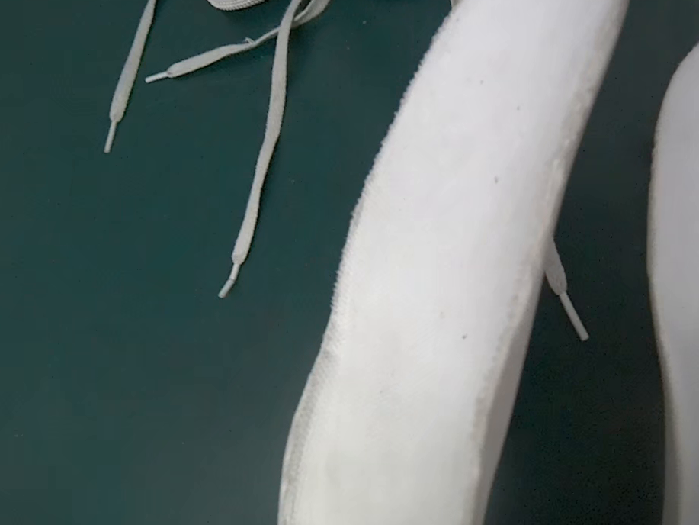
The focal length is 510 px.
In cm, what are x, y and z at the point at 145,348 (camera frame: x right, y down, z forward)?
(-10.1, 4.3, 28.7)

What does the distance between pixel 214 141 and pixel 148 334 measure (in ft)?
0.340

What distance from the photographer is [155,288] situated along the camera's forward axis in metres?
0.297

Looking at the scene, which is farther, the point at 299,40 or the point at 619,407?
the point at 299,40

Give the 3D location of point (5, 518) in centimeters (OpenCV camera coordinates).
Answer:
(-17.7, 12.8, 29.7)

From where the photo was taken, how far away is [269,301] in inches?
10.07

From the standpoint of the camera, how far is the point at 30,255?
362mm

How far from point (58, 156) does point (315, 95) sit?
0.194m

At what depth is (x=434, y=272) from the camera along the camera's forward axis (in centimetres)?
10.9

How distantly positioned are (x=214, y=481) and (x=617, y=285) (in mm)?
190

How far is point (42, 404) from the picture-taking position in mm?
313

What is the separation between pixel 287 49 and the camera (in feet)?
0.989

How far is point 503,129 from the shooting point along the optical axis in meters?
0.103

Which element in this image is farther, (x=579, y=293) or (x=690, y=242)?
(x=579, y=293)

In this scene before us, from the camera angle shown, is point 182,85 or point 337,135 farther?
point 182,85

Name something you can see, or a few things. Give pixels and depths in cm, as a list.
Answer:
- white insole (443,274): 10.7 cm

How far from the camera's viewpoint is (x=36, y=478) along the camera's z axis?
0.969 feet

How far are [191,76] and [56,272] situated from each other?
13.4 centimetres
